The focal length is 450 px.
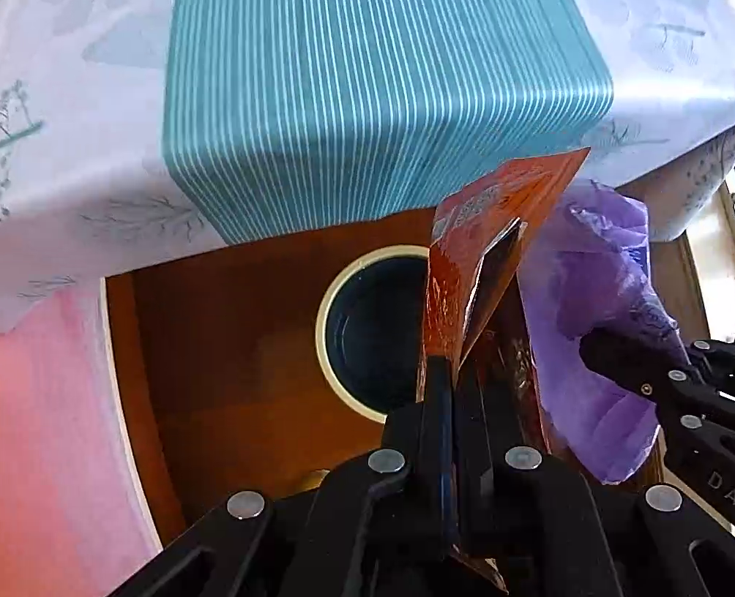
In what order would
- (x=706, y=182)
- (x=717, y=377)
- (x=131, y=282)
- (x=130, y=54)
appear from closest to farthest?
(x=717, y=377) → (x=130, y=54) → (x=706, y=182) → (x=131, y=282)

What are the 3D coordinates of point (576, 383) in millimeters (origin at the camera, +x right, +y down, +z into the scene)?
(94, 40, 189)

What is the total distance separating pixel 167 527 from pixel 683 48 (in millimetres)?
872

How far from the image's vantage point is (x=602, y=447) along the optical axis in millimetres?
187

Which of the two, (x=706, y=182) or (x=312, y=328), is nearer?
(x=706, y=182)

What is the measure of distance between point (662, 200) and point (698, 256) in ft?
0.931

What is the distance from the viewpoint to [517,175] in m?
0.130

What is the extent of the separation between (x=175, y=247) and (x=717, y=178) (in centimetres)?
46.8

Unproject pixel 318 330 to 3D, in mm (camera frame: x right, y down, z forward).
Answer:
(-68, 44, 624)

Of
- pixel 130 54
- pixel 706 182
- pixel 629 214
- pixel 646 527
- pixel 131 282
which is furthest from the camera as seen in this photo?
pixel 131 282

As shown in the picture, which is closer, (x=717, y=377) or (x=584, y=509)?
(x=584, y=509)

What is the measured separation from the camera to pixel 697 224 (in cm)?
58.4

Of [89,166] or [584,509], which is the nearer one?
[584,509]

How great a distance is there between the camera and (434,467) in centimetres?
8.0

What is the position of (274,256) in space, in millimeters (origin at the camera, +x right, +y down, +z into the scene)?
(-177, -77, 846)

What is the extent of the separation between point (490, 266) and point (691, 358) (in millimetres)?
95

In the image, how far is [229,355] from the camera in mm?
820

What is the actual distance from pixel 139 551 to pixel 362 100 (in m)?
0.591

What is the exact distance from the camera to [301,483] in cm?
79.8

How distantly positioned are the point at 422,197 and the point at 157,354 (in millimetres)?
708

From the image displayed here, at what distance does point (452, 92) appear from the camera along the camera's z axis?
195 millimetres

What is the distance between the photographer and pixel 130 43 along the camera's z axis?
19.2 centimetres

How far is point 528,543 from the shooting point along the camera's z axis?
0.218 feet
